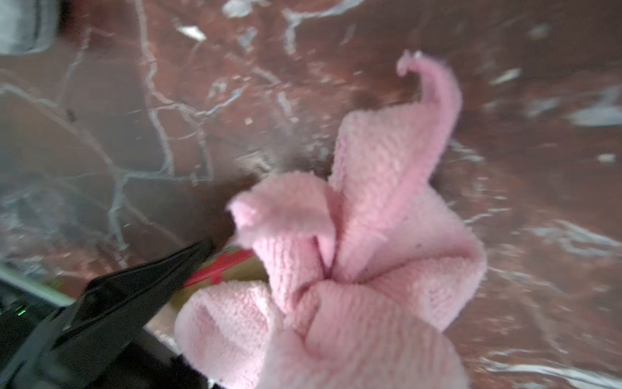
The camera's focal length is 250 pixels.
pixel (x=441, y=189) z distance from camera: 12.5 centimeters.
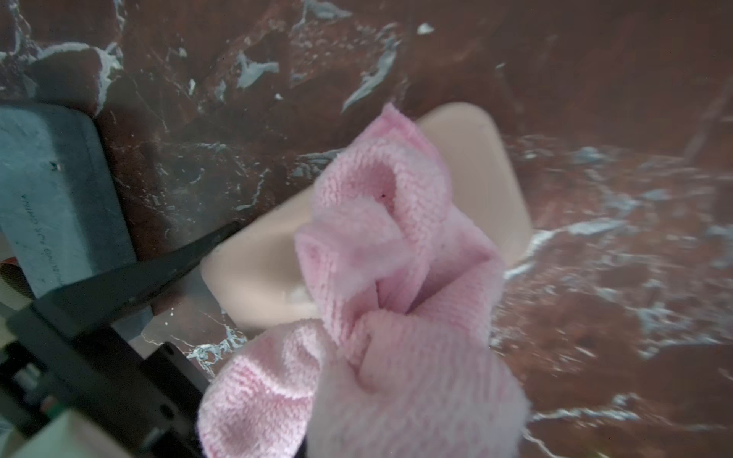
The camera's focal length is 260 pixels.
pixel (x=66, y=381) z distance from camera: 9.7 centimeters.
